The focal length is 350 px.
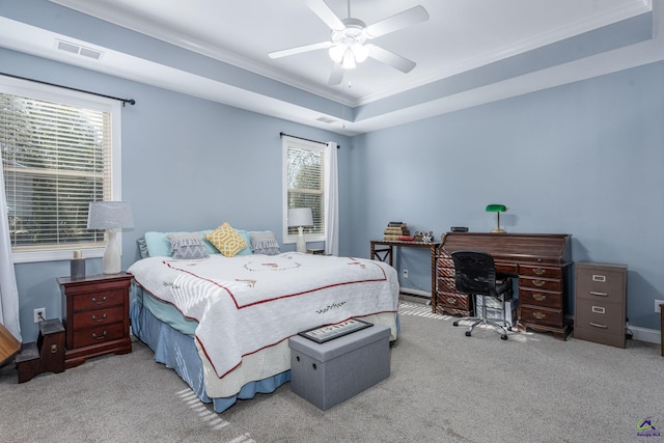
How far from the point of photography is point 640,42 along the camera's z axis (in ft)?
9.58

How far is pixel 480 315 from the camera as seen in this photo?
4012 millimetres

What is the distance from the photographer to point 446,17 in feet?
10.1

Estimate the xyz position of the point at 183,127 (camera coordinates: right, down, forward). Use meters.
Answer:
(-1.71, -1.08, 3.98)

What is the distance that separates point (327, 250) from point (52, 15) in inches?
160

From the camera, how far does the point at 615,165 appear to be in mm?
3531

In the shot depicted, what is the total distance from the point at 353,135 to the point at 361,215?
1.41 m

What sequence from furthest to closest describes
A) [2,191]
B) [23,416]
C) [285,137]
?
[285,137] → [2,191] → [23,416]

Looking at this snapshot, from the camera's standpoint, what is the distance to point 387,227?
5.37 m

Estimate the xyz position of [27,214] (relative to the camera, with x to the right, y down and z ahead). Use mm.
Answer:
(-2692, -64, 3064)

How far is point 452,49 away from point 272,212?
299 cm

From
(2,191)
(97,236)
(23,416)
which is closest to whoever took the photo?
(23,416)

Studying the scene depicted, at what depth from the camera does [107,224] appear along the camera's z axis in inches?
117

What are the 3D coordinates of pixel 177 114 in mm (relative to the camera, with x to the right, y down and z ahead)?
(-1750, -1214, 3938)

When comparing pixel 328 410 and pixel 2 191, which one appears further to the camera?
pixel 2 191

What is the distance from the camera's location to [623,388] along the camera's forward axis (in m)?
2.38

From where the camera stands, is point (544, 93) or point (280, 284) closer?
point (280, 284)

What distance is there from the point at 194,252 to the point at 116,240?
793 mm

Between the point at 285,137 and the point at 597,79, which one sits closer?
the point at 597,79

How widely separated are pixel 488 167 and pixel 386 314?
255cm

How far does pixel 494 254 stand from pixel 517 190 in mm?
923

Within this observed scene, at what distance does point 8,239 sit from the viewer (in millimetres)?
2809

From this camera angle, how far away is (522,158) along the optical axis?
416cm
